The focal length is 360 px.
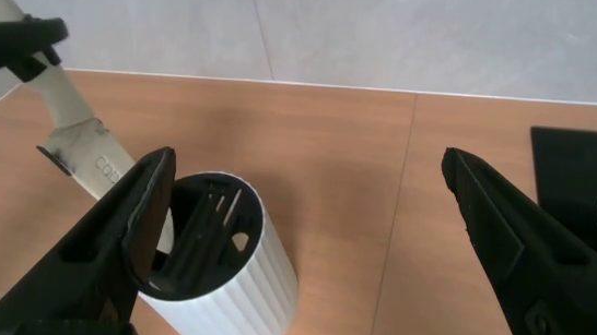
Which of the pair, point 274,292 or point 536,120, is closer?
point 274,292

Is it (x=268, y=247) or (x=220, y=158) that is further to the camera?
(x=220, y=158)

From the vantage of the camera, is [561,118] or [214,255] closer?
[214,255]

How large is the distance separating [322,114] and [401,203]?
278 mm

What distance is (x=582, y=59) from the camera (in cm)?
62.4

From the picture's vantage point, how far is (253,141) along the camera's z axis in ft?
2.446

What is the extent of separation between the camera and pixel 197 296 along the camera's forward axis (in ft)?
0.997

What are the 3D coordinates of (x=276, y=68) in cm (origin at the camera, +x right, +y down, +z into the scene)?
(-5.4, -23.1, 82.4)

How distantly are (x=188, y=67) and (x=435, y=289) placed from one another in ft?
2.479

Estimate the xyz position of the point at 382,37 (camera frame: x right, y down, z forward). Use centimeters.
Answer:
(16.1, -25.3, 69.4)

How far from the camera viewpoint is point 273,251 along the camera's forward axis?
366mm

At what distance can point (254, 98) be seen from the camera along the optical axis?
0.840 metres

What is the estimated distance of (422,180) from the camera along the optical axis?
0.616 metres

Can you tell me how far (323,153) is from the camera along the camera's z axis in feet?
2.261

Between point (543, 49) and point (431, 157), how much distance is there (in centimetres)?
26.7

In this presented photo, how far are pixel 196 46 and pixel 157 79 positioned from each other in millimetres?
187

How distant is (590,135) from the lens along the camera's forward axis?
0.634 meters

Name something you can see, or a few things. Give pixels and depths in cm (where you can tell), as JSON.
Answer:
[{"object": "knife", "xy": [80, 139]}, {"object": "holder", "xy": [227, 280], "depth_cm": 31.0}]
